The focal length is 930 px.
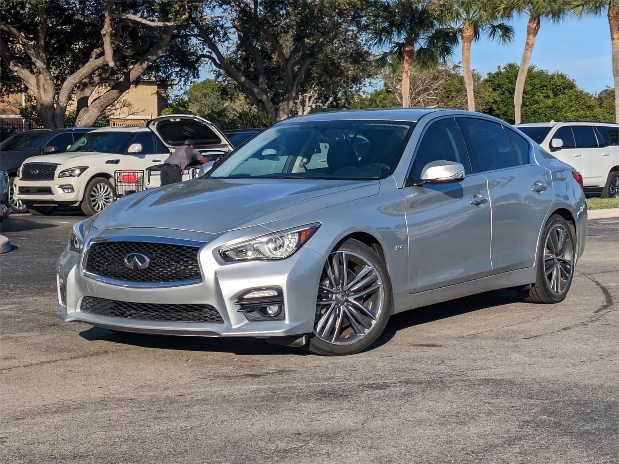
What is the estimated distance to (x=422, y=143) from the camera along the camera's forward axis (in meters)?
7.05

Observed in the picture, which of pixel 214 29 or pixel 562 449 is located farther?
pixel 214 29

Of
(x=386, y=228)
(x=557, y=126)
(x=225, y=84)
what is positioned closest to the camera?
(x=386, y=228)

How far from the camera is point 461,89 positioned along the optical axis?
2758 inches

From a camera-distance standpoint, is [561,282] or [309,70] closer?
[561,282]

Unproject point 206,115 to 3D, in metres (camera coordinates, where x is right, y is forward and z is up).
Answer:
(-4.62, 42.00, 5.23)

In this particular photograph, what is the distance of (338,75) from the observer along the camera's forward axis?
41.9 meters

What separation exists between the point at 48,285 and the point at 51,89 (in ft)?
73.0

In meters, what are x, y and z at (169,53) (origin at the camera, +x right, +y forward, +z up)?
(-5.69, 37.84, 7.24)

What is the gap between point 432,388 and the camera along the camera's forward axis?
17.4 feet

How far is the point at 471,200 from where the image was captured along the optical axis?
7094 millimetres

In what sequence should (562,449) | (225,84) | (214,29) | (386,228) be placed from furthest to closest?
(225,84), (214,29), (386,228), (562,449)

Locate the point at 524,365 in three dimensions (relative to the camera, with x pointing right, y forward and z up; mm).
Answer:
(1358, 5895, -845)

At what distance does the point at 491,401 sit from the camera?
504 cm

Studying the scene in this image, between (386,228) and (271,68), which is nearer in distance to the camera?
(386,228)

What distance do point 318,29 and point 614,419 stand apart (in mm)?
32940

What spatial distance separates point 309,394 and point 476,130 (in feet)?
11.2

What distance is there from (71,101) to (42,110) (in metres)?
15.2

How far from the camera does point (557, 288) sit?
8156 millimetres

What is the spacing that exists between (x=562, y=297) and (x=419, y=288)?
7.11 feet

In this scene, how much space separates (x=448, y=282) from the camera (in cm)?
689

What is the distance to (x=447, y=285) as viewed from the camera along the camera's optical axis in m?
6.89

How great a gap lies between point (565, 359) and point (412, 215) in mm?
1413
